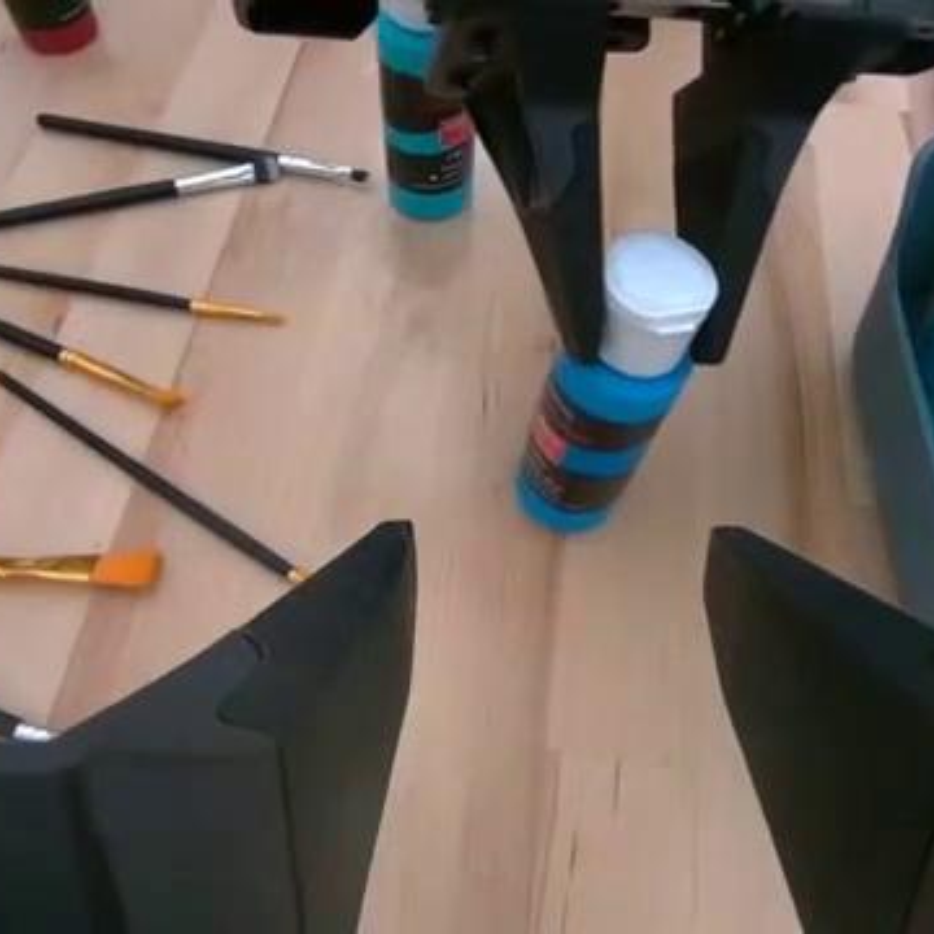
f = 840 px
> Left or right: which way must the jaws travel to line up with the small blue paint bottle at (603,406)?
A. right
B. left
A. right
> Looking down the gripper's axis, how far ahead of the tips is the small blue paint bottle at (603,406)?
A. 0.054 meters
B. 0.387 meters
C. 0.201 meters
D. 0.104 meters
D. 0.104 meters
